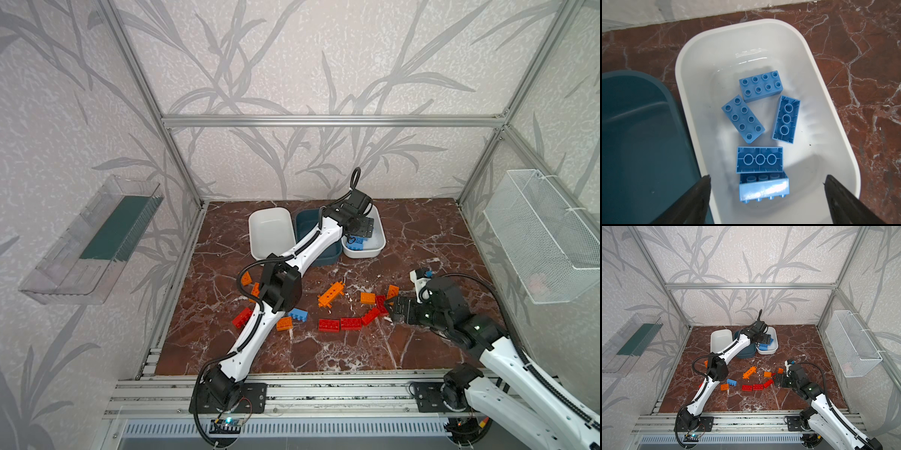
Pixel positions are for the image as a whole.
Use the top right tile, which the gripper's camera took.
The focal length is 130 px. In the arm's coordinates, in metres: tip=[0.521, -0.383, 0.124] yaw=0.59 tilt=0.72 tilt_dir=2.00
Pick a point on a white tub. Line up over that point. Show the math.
White tub: pixel (808, 57)
Going straight down, the gripper lands at: (758, 166)
Offset right in the picture ≈ 0.060 m
Offset up in the picture ≈ 0.131 m
Picture right, in the arm's axes = (cos(yaw), sin(yaw)) = (cos(0.59), sin(0.59)) = (0.831, 0.556)
Picture up, in the arm's axes = (-sin(yaw), cos(yaw)) = (-0.556, 0.831)
Move = offset right * picture right + offset up * picture up = 0.060 * (0.831, 0.556) + 0.131 * (-0.556, 0.831) = (-0.023, 0.142) m
Target = tip + move = (0.521, -0.383) + (-0.023, 0.142) = (0.498, -0.241) m
Distance to move = sqrt((-0.023)^2 + 0.142^2) = 0.144 m
Already lined up (within 0.02 m)? 0.144 >= 0.02, so no
